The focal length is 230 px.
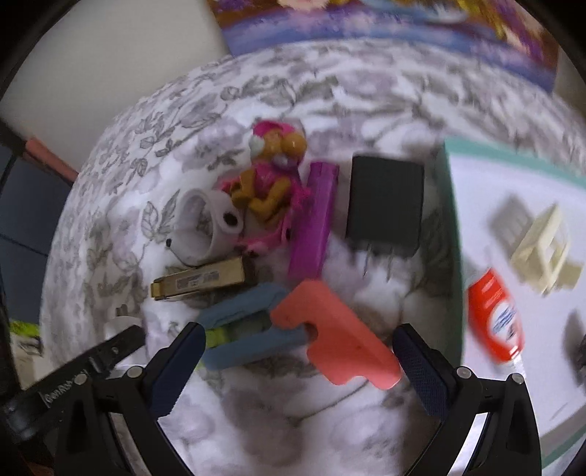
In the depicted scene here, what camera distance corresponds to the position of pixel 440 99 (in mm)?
141

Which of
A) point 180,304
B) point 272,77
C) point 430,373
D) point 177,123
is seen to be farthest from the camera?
point 177,123

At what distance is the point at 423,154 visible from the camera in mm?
132

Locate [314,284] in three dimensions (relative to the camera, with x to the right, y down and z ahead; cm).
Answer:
(0.8, 1.3, 10.6)

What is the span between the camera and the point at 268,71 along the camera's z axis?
0.217 m

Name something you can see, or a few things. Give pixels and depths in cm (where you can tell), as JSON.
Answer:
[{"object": "blue holder", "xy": [241, 308], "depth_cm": 12.0}, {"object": "white watch", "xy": [204, 223], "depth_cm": 16.6}, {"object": "red-and-white tube", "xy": [495, 318]}, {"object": "black charger", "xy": [384, 205], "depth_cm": 10.5}, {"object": "teal-rimmed white tray", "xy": [451, 220], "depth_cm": 10.0}, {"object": "gold lighter", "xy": [199, 282], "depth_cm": 12.9}]

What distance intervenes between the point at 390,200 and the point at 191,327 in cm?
11.6

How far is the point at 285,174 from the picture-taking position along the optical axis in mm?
120

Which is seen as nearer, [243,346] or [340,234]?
[243,346]

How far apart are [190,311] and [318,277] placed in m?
0.097

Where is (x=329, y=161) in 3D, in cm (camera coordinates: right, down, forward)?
(2.3, -6.9, 15.0)

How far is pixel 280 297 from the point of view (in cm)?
11.5

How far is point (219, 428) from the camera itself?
0.388 feet

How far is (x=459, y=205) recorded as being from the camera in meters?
0.115

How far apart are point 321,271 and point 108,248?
254 millimetres

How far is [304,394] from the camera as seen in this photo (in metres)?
0.114

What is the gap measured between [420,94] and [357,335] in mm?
216

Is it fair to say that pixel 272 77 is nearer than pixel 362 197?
No
